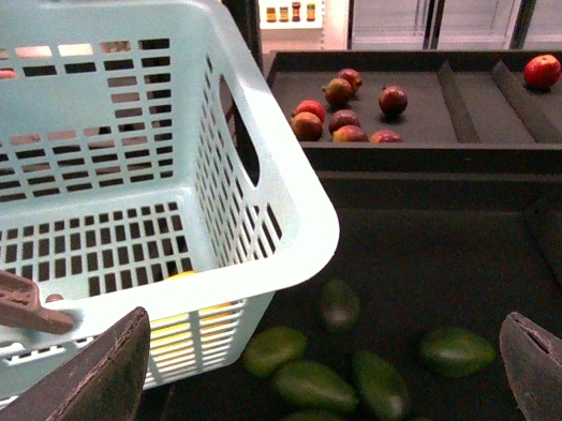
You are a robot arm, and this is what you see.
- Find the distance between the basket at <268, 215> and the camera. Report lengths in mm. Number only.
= 253
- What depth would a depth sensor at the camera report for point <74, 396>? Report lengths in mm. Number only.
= 69
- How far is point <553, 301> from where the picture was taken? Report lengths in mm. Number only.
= 617
